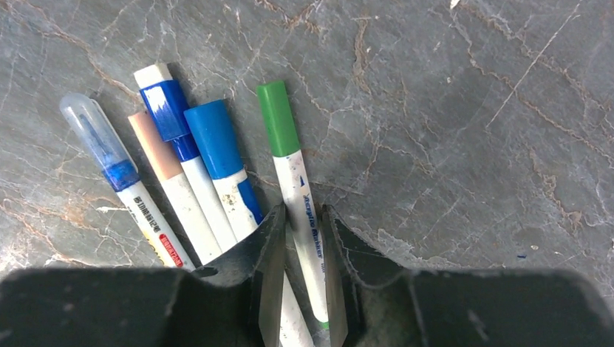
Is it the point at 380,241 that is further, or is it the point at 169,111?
the point at 380,241

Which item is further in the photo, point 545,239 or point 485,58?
point 545,239

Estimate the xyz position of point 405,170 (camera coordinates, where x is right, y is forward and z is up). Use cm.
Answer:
(4.5, 14.5, 0.2)

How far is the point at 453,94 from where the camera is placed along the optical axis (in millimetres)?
135

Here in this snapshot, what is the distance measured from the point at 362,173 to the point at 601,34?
109mm

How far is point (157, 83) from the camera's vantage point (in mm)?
126

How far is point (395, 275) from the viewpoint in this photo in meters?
0.071

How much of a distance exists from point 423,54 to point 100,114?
0.138 meters

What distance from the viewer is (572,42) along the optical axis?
5.01 inches

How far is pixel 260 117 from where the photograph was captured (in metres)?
0.140

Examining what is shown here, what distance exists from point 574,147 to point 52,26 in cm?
22.9

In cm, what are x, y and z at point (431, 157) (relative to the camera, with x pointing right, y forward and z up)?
(5.6, 14.3, 0.7)

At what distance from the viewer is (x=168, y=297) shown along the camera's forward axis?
3.5 cm

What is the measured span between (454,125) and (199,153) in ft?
0.367

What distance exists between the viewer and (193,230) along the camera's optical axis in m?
0.148

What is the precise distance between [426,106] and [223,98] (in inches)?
3.44

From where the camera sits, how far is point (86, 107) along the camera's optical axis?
13.1cm

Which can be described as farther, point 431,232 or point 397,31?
point 431,232

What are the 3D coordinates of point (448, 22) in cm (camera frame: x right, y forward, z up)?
(5.6, 12.7, 6.0)

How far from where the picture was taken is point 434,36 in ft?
0.421

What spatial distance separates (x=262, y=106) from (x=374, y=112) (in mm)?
48
